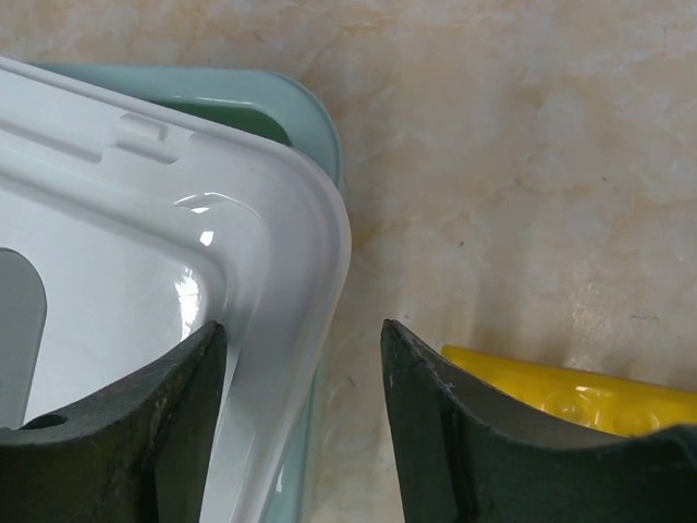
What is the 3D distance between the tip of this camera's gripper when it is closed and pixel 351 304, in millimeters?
151

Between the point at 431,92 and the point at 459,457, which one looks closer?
the point at 459,457

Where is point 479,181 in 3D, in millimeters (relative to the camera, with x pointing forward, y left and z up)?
(274, -74, 46)

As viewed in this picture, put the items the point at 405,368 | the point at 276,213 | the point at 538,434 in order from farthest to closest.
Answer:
the point at 276,213, the point at 405,368, the point at 538,434

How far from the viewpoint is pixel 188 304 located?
5.85 inches

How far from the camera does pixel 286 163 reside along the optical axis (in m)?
0.143

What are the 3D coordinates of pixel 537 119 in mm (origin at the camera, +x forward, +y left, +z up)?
(265, -103, 78)

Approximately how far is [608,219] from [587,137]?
0.149 feet

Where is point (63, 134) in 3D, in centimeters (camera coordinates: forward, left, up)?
(15.6, 9.9, 4.4)

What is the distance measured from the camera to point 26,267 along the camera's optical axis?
16.2 centimetres

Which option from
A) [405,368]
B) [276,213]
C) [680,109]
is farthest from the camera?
[680,109]

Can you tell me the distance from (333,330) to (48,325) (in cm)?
17.3

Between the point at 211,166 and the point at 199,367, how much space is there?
0.065 meters

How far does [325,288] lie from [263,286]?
0.063ft

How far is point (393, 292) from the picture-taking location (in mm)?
292

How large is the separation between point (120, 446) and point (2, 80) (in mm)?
159

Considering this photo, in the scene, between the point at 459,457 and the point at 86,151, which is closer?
the point at 459,457

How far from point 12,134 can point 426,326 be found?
22.8 cm

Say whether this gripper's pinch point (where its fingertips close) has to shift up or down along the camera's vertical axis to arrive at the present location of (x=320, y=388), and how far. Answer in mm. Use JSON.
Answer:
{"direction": "down", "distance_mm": 59}

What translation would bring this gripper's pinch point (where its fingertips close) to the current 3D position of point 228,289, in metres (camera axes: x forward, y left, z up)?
(0.000, 0.024, 0.013)

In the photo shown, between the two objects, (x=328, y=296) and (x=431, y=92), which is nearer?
(x=328, y=296)

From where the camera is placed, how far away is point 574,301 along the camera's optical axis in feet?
0.892

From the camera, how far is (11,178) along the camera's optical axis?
0.527ft

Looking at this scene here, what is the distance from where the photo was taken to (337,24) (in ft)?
0.920

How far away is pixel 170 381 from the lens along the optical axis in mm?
92

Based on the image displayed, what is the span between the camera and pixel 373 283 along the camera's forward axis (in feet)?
0.964

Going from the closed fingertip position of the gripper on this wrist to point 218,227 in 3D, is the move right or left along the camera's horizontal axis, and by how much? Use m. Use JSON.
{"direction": "left", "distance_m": 0.027}
